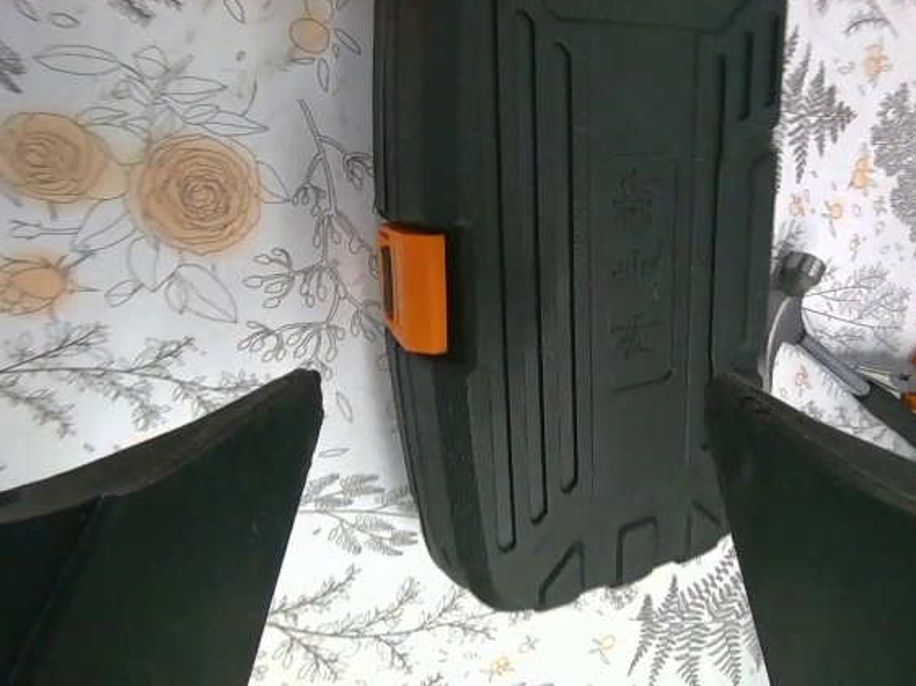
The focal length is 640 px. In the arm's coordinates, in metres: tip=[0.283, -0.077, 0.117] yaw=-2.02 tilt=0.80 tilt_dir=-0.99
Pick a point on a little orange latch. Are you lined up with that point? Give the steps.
Little orange latch: at (411, 266)
Going straight down, the gripper lands at: (439, 337)
Offset right in the image ≈ -0.006 m
Offset up in the image ≈ 0.021 m
Image right, in the arm's axes = (cos(yaw), sin(yaw)) = (cos(-2.02), sin(-2.02)) = (-0.434, -0.901)
Image up, in the arm's axes = (-sin(yaw), cos(yaw)) = (0.901, -0.434)
Move = offset right · image right + offset up · image up = -0.006 · (-0.434, -0.901) + 0.021 · (0.901, -0.434) = (0.022, -0.004) m
Target = tip + move = (0.283, -0.077) + (0.022, -0.004) = (0.305, -0.081) m
Distance to move = √(0.022² + (-0.004)²) = 0.022 m
Lined up (within 0.02 m)? 0.022 ≥ 0.02, so no
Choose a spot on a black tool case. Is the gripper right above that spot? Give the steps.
Black tool case: at (581, 54)
Going straight down, the gripper lands at: (439, 337)
Offset right in the image ≈ 0.044 m
Offset up in the image ≈ 0.082 m
Image right, in the arm's axes = (cos(yaw), sin(yaw)) = (cos(-2.02), sin(-2.02)) = (-0.434, -0.901)
Image up, in the arm's axes = (-sin(yaw), cos(yaw)) = (0.901, -0.434)
Move = offset right · image right + offset up · image up = 0.044 · (-0.434, -0.901) + 0.082 · (0.901, -0.434) = (0.055, -0.075) m
Target = tip + move = (0.283, -0.077) + (0.055, -0.075) = (0.338, -0.152) m
Distance to move = √(0.055² + (-0.075)²) = 0.093 m
Lined up (within 0.02 m)? 0.093 ≥ 0.02, so no
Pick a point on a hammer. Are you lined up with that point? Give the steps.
Hammer: at (799, 271)
Going straight down, the gripper lands at: (439, 337)
Offset right in the image ≈ 0.211 m
Offset up in the image ≈ -0.002 m
Image right, in the arm's axes = (cos(yaw), sin(yaw)) = (cos(-2.02), sin(-2.02)) = (-0.434, -0.901)
Image up, in the arm's axes = (-sin(yaw), cos(yaw)) = (0.901, -0.434)
Move = offset right · image right + offset up · image up = 0.211 · (-0.434, -0.901) + (-0.002) · (0.901, -0.434) = (-0.093, -0.189) m
Target = tip + move = (0.283, -0.077) + (-0.093, -0.189) = (0.190, -0.266) m
Distance to move = √((-0.093)² + (-0.189)²) = 0.211 m
Lined up (within 0.02 m)? 0.211 ≥ 0.02, so no
